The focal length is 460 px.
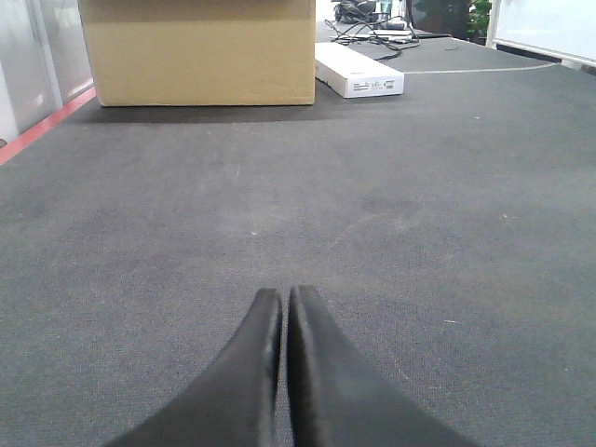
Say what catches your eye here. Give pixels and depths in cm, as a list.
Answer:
- white box [358,72]: 106.2 cm

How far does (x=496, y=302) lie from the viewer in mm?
381

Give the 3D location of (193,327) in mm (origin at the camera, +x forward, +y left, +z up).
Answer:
(358, 73, -96)

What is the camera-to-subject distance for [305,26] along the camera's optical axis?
906mm

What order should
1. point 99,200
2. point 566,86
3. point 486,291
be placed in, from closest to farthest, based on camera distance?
1. point 486,291
2. point 99,200
3. point 566,86

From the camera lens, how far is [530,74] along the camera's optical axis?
123.8 cm

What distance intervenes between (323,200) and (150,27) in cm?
56.8

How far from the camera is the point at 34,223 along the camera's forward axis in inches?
20.41

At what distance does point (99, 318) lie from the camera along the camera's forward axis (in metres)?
0.370

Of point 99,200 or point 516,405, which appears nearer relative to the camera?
point 516,405

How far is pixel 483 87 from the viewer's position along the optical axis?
110.9 centimetres

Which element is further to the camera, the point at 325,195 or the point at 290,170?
the point at 290,170

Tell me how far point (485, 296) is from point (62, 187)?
51.7 centimetres

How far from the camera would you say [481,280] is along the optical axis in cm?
40.8

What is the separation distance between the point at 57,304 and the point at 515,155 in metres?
0.629

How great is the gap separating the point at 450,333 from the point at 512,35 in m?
1.585

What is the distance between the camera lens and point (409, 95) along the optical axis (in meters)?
1.048

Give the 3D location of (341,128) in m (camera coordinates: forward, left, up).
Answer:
(0.821, -0.096, 0.132)
